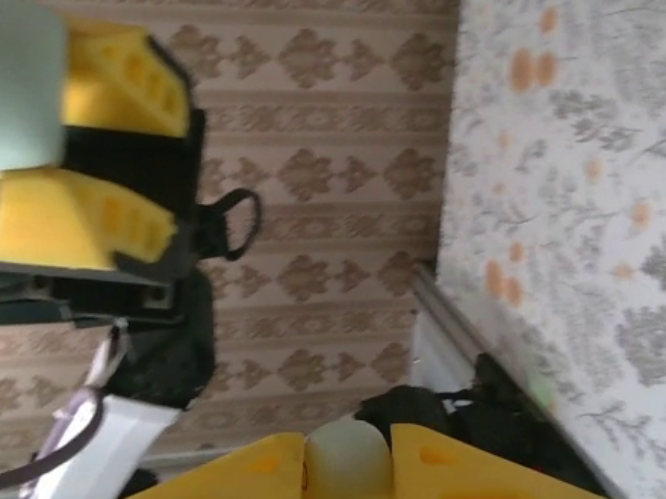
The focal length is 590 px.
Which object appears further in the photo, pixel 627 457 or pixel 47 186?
pixel 627 457

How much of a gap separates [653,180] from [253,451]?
36.4 cm

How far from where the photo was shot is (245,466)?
0.078 m

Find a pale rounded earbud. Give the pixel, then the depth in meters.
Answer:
(348, 483), 0.084 meters

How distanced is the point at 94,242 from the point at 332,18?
0.583 meters

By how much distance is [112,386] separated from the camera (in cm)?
35.1

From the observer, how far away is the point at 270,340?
0.820 m

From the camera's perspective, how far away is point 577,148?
0.445m

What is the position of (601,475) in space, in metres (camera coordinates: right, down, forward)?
(0.199, 0.168, 0.438)

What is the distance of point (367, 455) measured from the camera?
87mm

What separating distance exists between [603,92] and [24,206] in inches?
15.22

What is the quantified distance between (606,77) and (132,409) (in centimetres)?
38.4

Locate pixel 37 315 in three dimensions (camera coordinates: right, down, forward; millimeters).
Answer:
(-154, 34, 308)

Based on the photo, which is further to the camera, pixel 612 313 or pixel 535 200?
pixel 535 200

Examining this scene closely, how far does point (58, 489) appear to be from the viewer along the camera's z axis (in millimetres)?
405

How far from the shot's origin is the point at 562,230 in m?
0.472

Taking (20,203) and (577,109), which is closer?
(20,203)

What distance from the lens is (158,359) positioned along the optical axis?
34.4 centimetres
